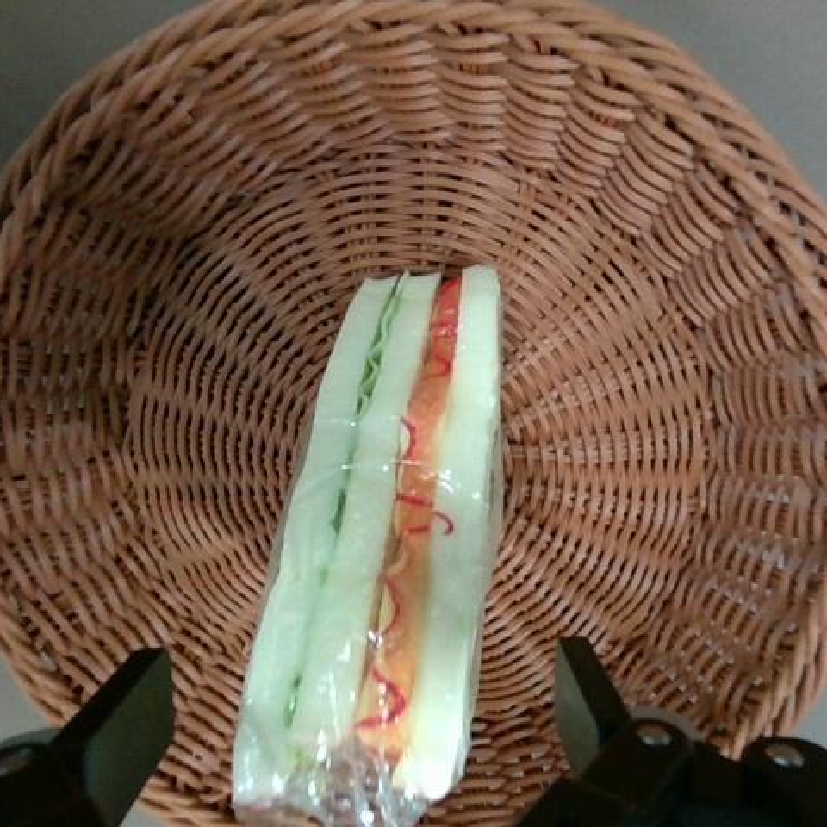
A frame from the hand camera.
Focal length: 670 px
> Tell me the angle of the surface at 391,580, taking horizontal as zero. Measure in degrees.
44
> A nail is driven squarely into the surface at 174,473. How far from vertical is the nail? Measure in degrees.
4
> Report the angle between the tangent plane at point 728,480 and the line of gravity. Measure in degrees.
28
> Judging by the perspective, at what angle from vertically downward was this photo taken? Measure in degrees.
13
